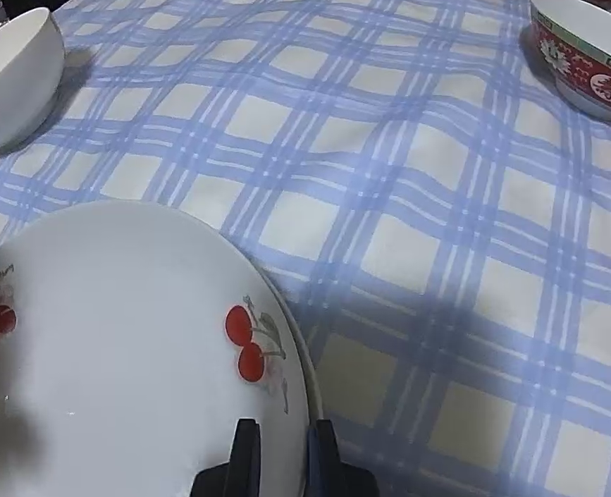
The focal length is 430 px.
how far away is point <115, 232> from the camera in this shot
Reply in plain English. Point <115, 232> has a depth from the camera of 17.2 cm.
Would you say point <260, 198> or point <261, 44> is farther from the camera? Reply in plain English. Between point <260, 198> and point <261, 44>, the greater distance from the camera belongs to point <261, 44>.
quick check: point <529, 82> or point <206, 326> closer to cam? Reply in plain English. In this photo, of point <529, 82> and point <206, 326>, the one closer to the camera is point <206, 326>.
So how far is point <260, 198> from point <226, 208>? Reply in plain English. distance from point <260, 198> to point <226, 208> is roughly 1.7 cm
Find the distance between point <602, 94> and the camera. Reply in plain English. The photo places point <602, 94> at a depth of 20.2 cm.
what depth is point <226, 208> at
Reply in plain English. The range from the camera to point <226, 208> is 20.8 cm.
